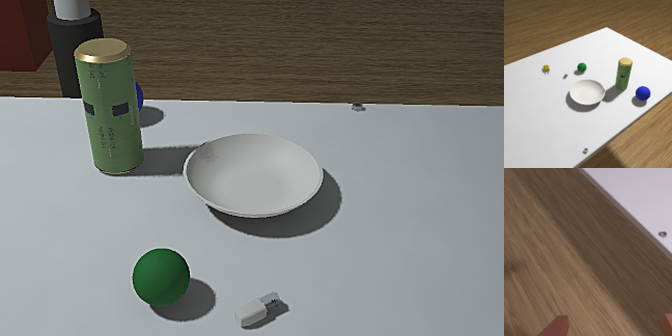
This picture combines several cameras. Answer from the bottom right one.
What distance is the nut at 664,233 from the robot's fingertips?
Approximately 12 inches.

